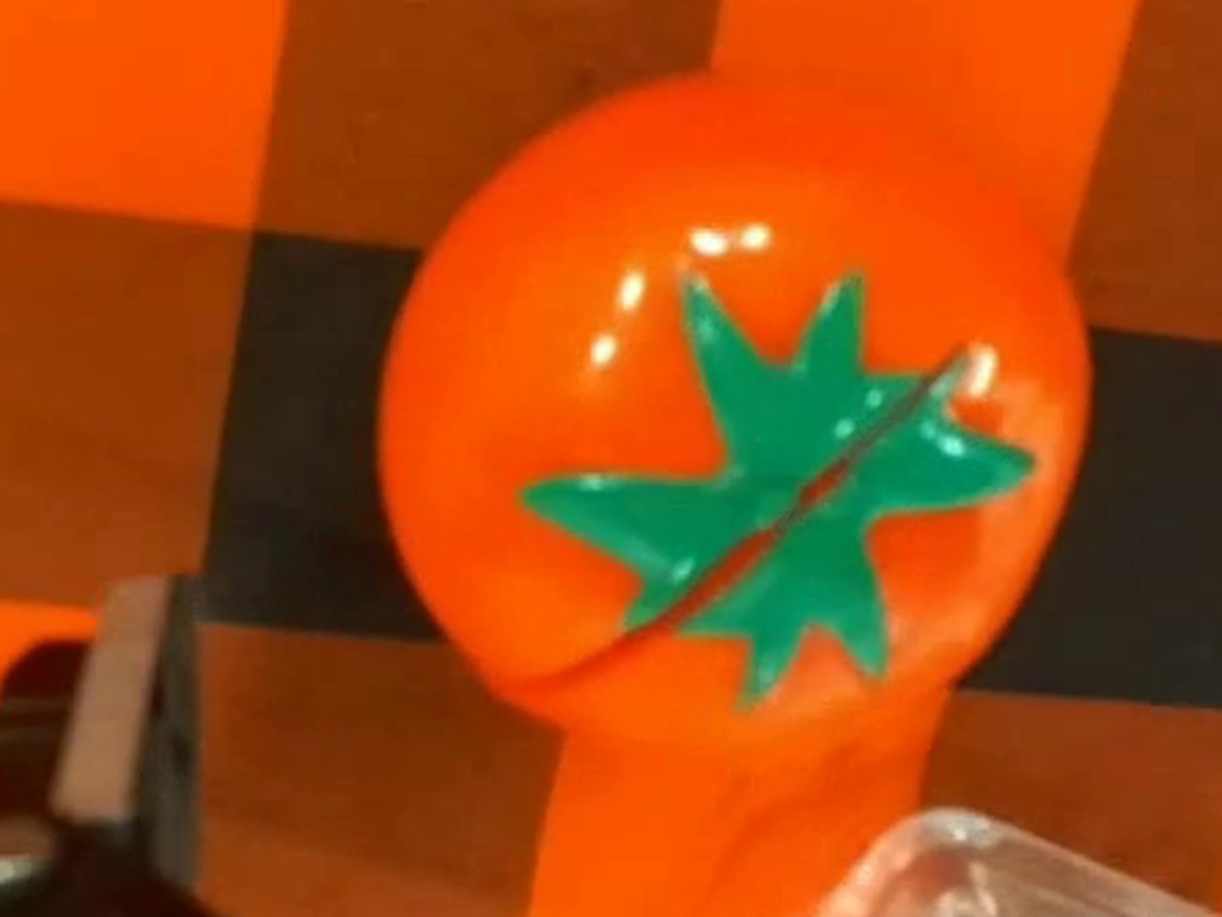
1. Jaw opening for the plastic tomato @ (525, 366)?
5.6 cm
